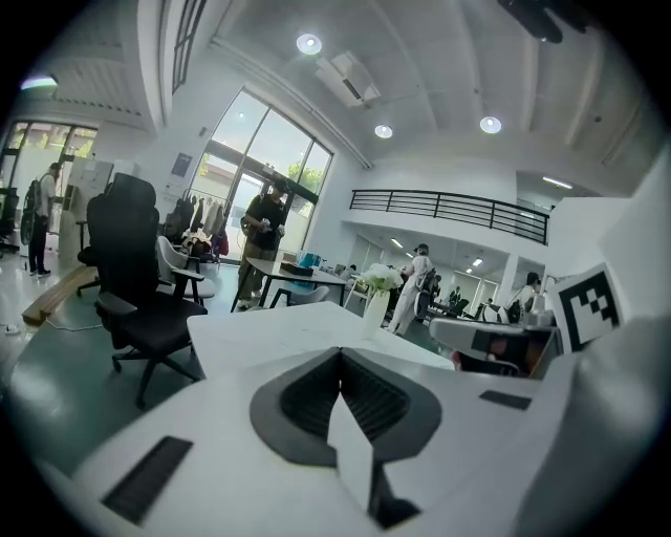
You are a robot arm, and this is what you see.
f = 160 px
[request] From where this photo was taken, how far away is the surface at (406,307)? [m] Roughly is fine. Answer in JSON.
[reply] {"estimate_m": 2.4}
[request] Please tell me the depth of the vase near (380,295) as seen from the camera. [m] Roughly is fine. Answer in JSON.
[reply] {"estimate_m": 0.6}
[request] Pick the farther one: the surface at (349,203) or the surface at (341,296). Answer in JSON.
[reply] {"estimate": "surface at (349,203)"}
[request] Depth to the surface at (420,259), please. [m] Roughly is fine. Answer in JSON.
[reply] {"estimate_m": 2.2}
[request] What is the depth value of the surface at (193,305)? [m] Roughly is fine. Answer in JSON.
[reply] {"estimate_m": 0.8}
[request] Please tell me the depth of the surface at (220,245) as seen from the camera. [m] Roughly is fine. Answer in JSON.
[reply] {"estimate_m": 3.0}
